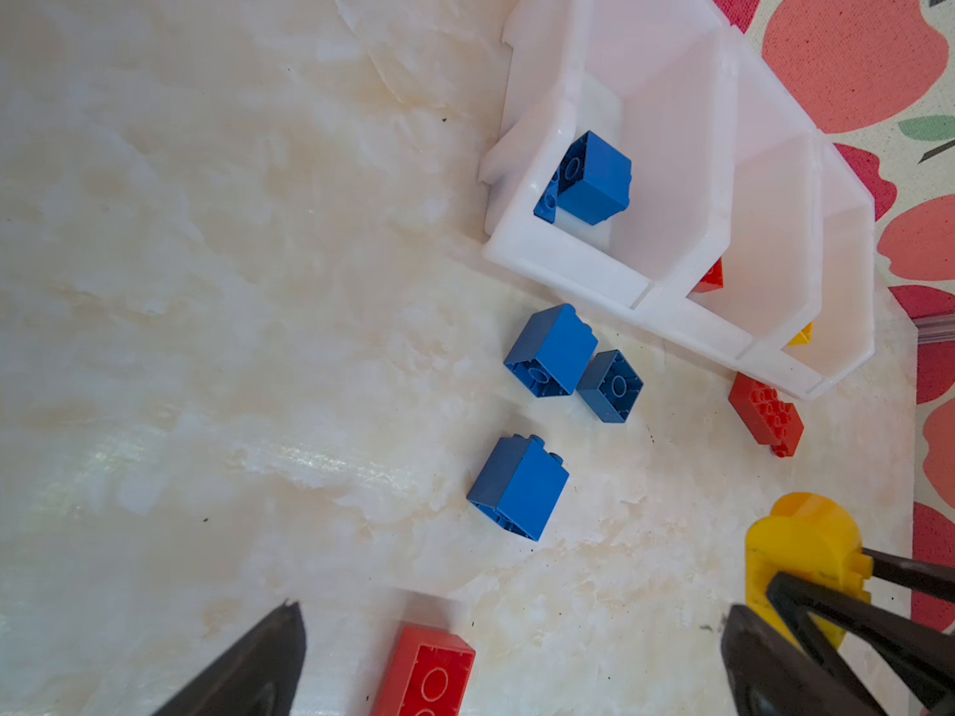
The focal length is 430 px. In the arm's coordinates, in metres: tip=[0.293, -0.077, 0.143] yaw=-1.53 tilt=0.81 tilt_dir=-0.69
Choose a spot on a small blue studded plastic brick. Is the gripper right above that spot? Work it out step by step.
Small blue studded plastic brick: pixel (609, 388)
Spot straight below the gripper: (355, 522)
Error right in the picture ≈ 0.148 m
Error up in the picture ≈ 0.064 m
Picture right, in the arm's axes = (cos(yaw), sin(yaw)) = (cos(-1.53), sin(-1.53)) = (0.041, -0.999)
Picture up, in the arm's axes = (-sin(yaw), cos(yaw)) = (0.999, 0.041)
Move = error right * picture right + error up * picture up = 0.148 * (0.041, -0.999) + 0.064 * (0.999, 0.041) = (0.070, -0.145) m
Goal = tip + move = (0.293, -0.077) + (0.070, -0.145) = (0.363, -0.222) m
Length of the move = sqrt(0.070^2 + (-0.145)^2) = 0.161 m
Lined up (within 0.02 m)? 0.161 >= 0.02, so no
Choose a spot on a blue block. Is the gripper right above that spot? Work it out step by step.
Blue block: pixel (523, 476)
Spot straight below the gripper: (355, 522)
Error right in the picture ≈ 0.073 m
Error up in the picture ≈ 0.018 m
Picture right, in the arm's axes = (cos(yaw), sin(yaw)) = (cos(-1.53), sin(-1.53)) = (0.041, -0.999)
Picture up, in the arm's axes = (-sin(yaw), cos(yaw)) = (0.999, 0.041)
Move = error right * picture right + error up * picture up = 0.073 * (0.041, -0.999) + 0.018 * (0.999, 0.041) = (0.021, -0.072) m
Goal = tip + move = (0.293, -0.077) + (0.021, -0.072) = (0.314, -0.149) m
Length of the move = sqrt(0.021^2 + (-0.072)^2) = 0.075 m
Lined up (within 0.02 m)? 0.075 >= 0.02, so no
